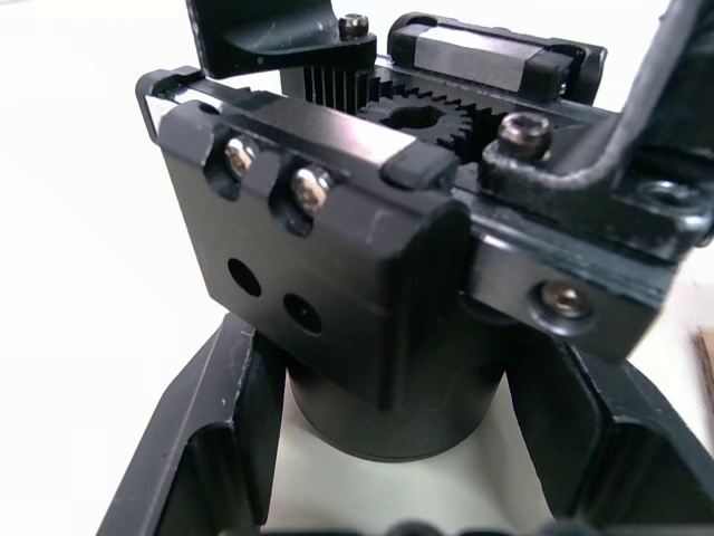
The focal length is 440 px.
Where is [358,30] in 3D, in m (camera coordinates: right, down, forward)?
(0.000, -0.039, 0.073)

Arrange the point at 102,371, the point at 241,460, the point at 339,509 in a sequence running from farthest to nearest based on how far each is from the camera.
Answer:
the point at 102,371 → the point at 339,509 → the point at 241,460

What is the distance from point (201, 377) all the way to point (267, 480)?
2.1 cm

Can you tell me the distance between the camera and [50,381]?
10.1 cm

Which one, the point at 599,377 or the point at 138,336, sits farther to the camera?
the point at 138,336

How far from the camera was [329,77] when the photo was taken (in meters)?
0.07

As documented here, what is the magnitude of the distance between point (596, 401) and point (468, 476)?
0.04 meters

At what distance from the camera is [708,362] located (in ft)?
0.33

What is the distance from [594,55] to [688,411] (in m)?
0.08

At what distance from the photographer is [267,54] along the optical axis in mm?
67

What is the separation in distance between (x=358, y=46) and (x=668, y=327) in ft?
0.33

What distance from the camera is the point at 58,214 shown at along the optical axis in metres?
0.15

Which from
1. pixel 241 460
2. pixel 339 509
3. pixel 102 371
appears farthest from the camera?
pixel 102 371

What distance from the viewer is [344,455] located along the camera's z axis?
0.09m

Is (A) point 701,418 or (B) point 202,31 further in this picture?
(A) point 701,418

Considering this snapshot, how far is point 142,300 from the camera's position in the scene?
0.12 m

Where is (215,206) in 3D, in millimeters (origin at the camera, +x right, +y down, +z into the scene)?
(-17, -7, 55)

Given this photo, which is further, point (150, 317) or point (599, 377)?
point (150, 317)

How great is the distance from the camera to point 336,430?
8.0cm

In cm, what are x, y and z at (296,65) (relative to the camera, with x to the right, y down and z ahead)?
(-1.0, -3.2, 7.0)

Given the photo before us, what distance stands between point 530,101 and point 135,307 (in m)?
0.10

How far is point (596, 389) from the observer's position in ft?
0.20
